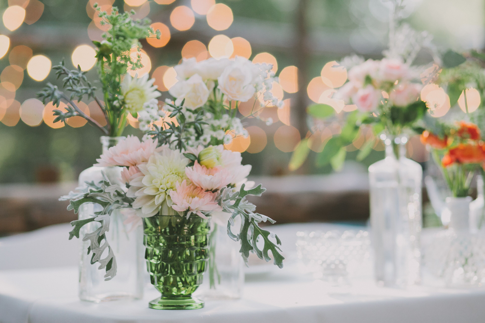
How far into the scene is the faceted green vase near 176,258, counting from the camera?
approx. 90.3 cm
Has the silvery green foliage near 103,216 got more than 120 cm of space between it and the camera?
no
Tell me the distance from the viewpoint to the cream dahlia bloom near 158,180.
approx. 88.2 cm
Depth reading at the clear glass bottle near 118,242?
approx. 97.1 cm
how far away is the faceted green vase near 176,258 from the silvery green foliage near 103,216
approx. 11.5 cm
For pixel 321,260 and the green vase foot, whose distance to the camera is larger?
pixel 321,260
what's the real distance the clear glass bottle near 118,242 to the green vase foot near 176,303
approx. 13.2 cm
